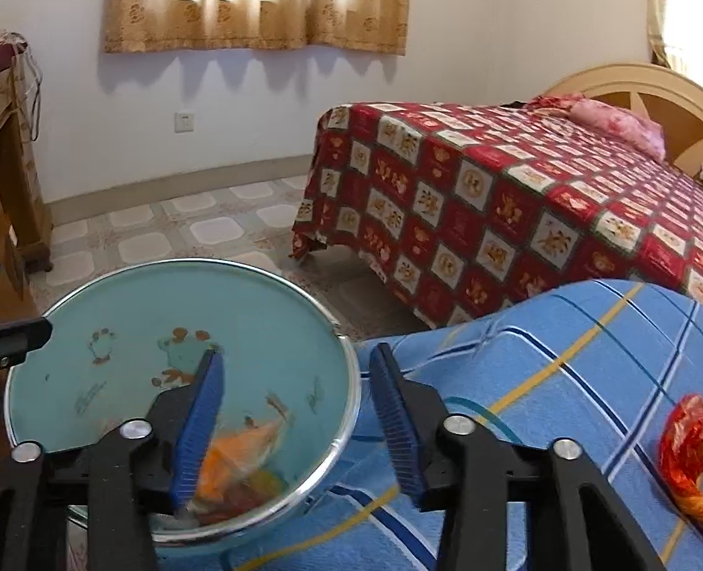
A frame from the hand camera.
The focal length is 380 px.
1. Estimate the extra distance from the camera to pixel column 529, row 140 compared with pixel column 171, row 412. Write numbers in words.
thirty-three inches
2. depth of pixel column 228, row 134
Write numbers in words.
sixty-three inches
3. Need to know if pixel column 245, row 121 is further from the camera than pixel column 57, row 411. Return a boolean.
true
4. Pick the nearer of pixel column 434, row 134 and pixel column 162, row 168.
pixel column 434, row 134
